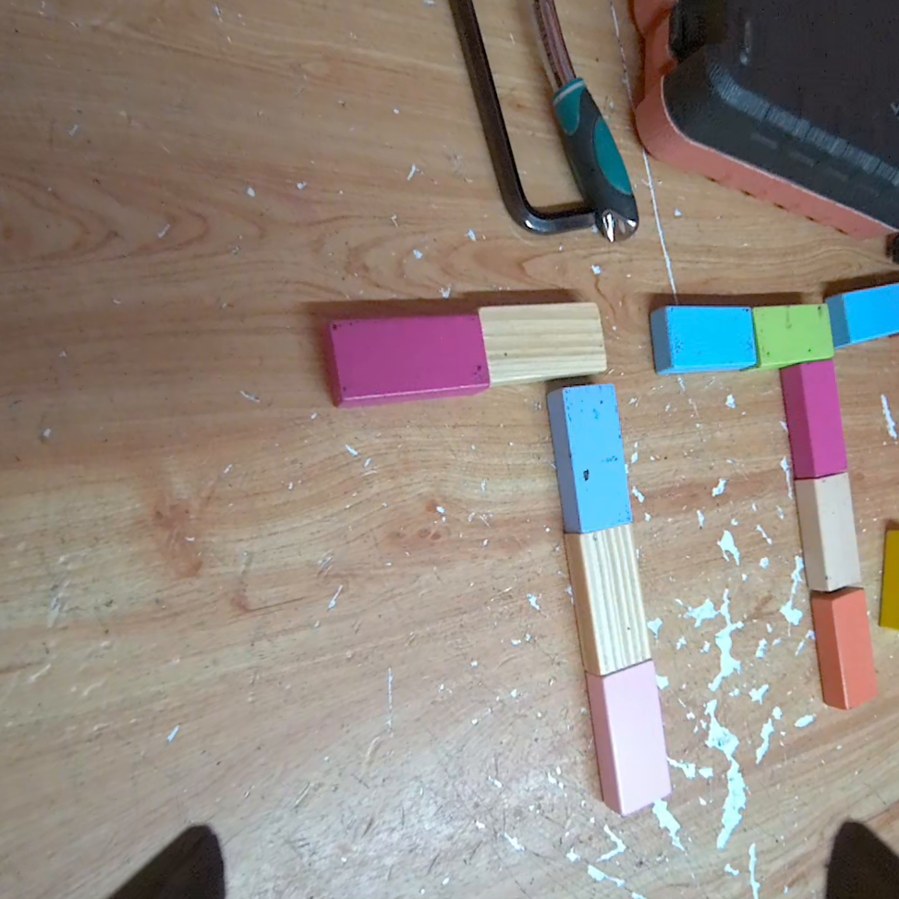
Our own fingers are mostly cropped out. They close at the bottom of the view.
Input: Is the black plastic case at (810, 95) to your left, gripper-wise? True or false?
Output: false
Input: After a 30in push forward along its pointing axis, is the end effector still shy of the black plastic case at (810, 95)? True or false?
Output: false
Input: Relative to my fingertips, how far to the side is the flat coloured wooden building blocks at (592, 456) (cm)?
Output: 3.1cm right, more or less.
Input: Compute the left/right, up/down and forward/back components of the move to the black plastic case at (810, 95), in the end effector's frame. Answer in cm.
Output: Move 13.3cm right, 11.7cm up and 27.5cm forward.
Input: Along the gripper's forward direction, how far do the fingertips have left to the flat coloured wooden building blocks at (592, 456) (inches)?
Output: 7.6in from the fingertips.
